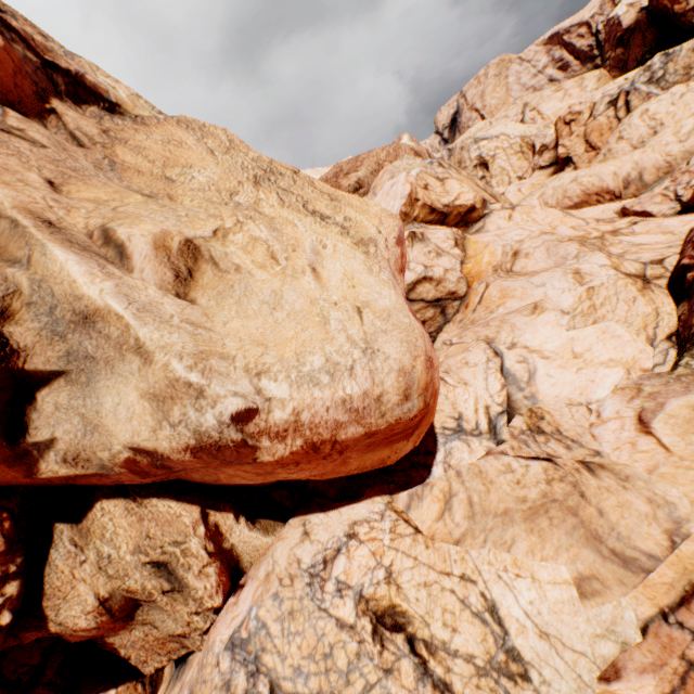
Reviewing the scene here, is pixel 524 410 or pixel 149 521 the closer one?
pixel 149 521

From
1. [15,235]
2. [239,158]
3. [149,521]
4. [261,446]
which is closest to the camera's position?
[261,446]

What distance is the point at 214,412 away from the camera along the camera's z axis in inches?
179

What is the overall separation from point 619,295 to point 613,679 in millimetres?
8968

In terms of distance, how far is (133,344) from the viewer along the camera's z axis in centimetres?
472

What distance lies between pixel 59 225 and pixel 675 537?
1261 centimetres

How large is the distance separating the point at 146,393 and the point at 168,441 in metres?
0.73

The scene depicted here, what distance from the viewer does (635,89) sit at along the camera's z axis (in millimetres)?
28047

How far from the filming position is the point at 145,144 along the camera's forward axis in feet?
36.6

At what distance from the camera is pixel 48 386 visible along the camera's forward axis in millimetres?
5441

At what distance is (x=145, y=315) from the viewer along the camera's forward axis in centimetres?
482

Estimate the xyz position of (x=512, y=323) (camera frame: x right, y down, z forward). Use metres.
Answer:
(5.16, -0.73, 10.84)

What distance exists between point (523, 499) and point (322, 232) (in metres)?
7.73

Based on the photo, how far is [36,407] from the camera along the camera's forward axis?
5.52 meters

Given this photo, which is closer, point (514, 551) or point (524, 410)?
point (514, 551)

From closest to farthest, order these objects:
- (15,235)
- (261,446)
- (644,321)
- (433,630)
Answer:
(261,446), (15,235), (433,630), (644,321)

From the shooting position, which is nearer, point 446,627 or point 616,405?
point 446,627

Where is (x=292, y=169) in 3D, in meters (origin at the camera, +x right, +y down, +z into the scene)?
(-1.89, -6.10, 11.95)

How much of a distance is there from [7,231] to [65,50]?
41.9 ft

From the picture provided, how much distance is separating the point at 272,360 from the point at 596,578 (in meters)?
7.67

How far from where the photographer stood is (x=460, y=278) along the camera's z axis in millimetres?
14164

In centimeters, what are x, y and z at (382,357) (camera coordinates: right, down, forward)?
(54, 16, 527)

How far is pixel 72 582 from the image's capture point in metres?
6.84
